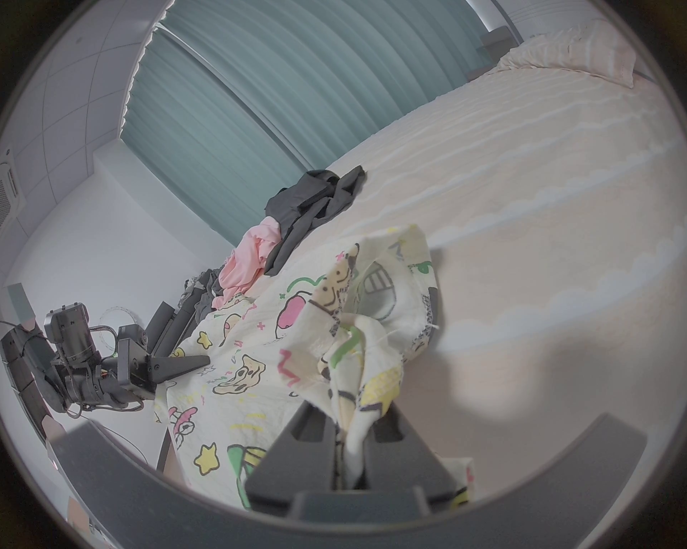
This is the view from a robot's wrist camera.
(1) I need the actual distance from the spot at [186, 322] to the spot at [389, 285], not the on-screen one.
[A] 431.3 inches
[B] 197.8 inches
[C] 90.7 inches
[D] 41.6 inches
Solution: C
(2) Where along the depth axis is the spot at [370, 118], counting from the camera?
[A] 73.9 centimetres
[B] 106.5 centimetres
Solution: B
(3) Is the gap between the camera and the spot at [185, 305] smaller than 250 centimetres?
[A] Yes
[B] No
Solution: A
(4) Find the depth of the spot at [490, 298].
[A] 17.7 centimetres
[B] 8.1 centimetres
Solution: B
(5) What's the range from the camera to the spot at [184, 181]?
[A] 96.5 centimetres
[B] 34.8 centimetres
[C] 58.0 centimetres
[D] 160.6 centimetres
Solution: D
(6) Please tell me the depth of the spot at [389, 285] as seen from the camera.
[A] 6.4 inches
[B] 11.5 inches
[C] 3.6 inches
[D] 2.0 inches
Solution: C
